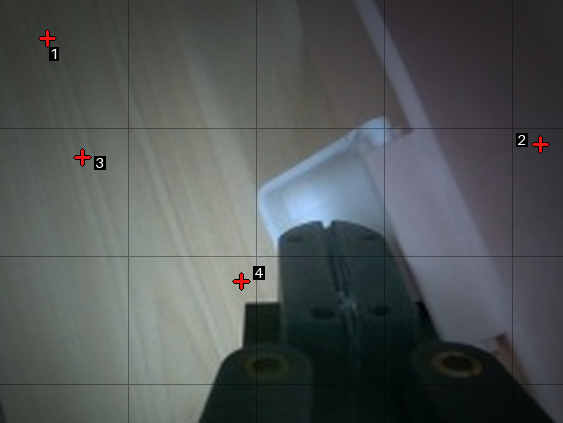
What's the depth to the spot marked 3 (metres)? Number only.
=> 0.228
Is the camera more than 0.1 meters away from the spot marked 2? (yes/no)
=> yes
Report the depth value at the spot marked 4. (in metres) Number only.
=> 0.215
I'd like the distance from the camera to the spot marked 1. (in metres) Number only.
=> 0.237
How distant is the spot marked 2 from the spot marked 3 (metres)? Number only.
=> 0.170
